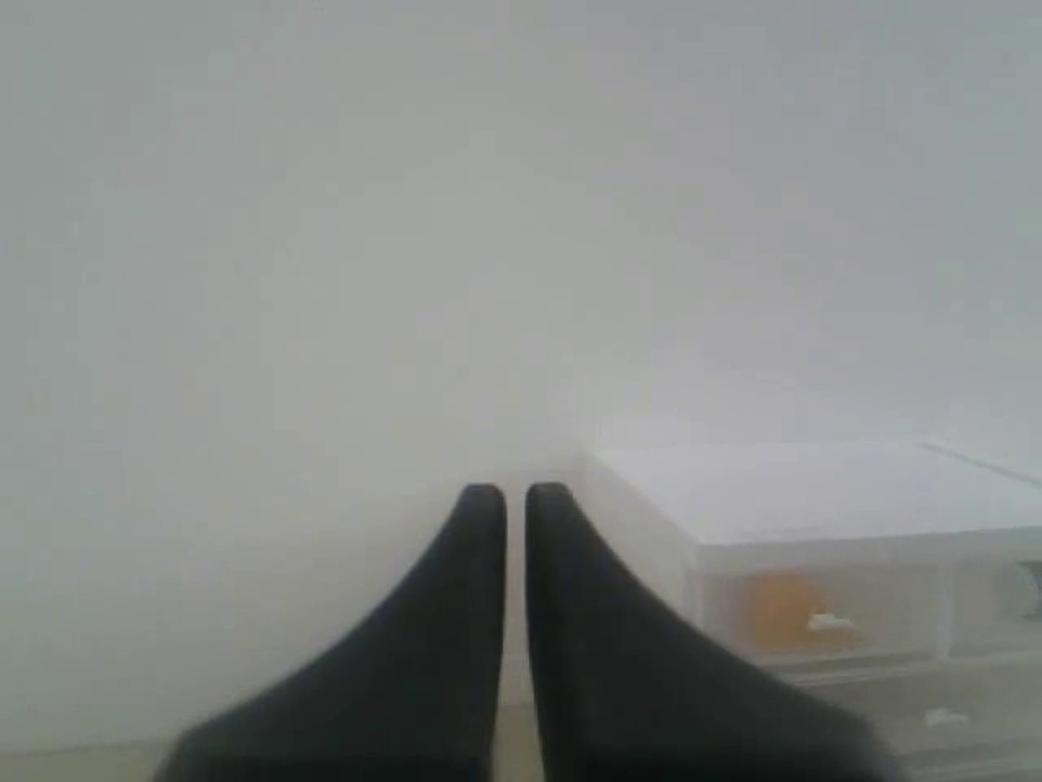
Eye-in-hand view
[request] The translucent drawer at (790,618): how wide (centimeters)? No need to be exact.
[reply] 6 cm
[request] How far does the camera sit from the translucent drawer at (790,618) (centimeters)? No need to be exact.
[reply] 52 cm
